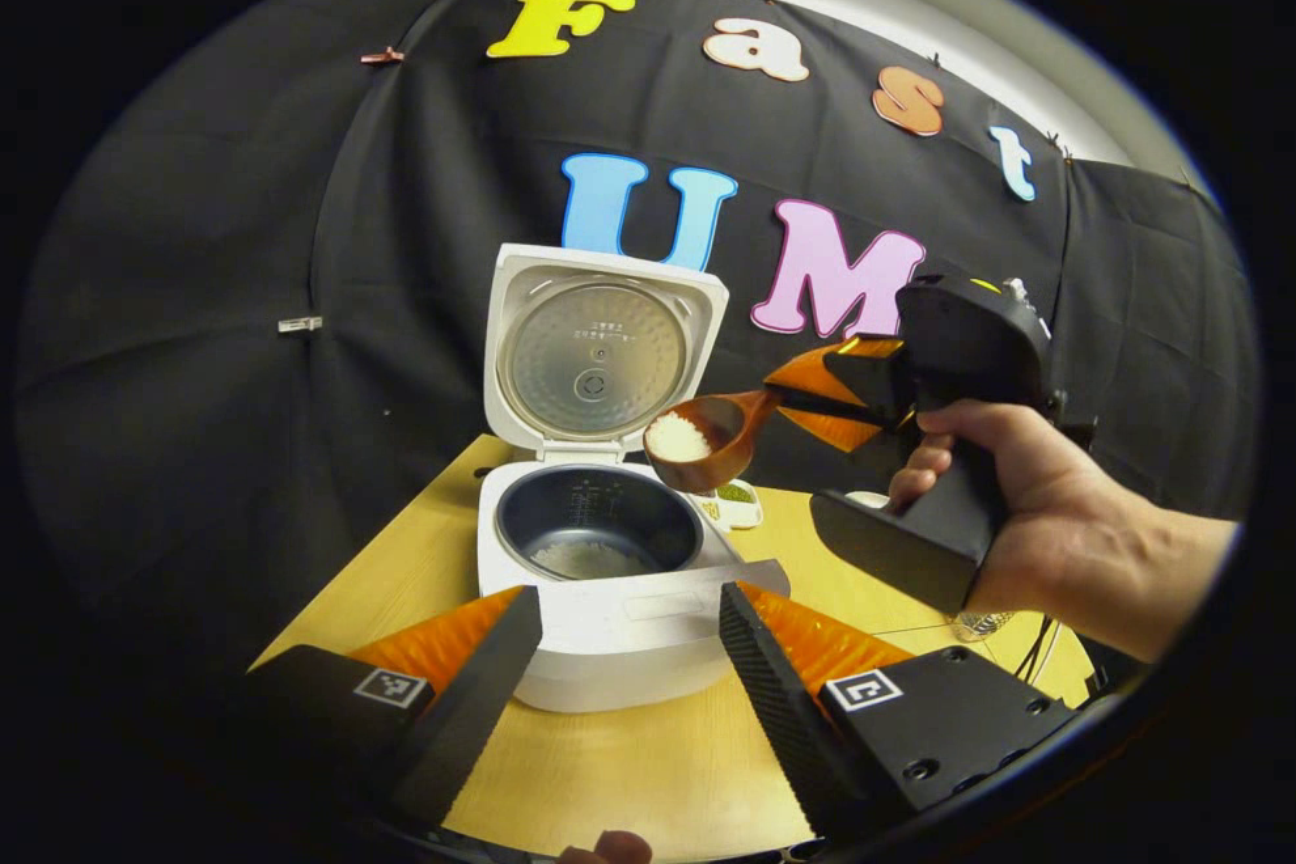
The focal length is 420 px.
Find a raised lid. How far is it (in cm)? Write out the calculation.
Location: (597, 354)
Edge pixels: (487, 343), (702, 372)
Apparent size = sqrt((702 - 487)^2 + (372 - 343)^2) = 217 px
Real size ≈ 24.1 cm
Depth = focal length * real size / apparent size = 420 * 24.1 / 217 = 46.6 cm
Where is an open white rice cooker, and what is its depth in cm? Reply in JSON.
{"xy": [606, 549], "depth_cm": 50.6}
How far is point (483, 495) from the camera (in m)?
0.40
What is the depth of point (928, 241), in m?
0.67
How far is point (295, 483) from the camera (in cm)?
69.2
